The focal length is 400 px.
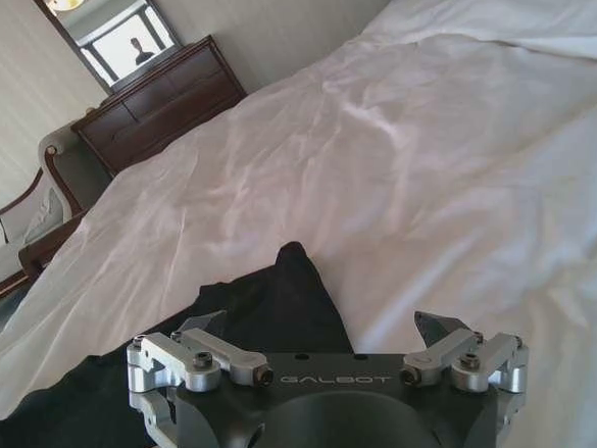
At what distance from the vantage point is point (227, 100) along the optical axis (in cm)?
267.6

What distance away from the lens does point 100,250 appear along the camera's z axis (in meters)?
0.834

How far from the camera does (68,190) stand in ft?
8.304

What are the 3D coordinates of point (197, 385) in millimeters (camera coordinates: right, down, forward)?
(-29, 47, 115)

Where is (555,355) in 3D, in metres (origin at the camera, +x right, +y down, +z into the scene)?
(0.152, 0.078, 0.232)

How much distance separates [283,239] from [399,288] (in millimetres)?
194

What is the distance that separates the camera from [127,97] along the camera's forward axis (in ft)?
8.449

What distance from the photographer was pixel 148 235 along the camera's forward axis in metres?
0.731

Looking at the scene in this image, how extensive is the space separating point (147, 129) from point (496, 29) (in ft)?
8.129

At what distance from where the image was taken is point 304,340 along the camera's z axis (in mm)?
331

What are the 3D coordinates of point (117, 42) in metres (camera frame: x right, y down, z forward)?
(-1.264, -1.273, 2.793)

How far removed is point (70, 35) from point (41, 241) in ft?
6.206

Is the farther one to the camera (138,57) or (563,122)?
(138,57)

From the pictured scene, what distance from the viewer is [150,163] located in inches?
51.34

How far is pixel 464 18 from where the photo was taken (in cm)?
68.1

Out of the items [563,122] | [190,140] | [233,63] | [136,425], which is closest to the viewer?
[136,425]

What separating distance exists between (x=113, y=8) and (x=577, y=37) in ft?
9.878

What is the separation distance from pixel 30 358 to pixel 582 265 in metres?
0.674

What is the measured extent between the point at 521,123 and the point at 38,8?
3.231 m

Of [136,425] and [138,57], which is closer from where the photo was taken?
[136,425]

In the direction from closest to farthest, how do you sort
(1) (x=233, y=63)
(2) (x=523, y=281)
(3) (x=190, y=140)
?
(2) (x=523, y=281)
(3) (x=190, y=140)
(1) (x=233, y=63)

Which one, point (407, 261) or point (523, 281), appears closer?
point (523, 281)

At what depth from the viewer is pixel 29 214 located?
10.029 feet
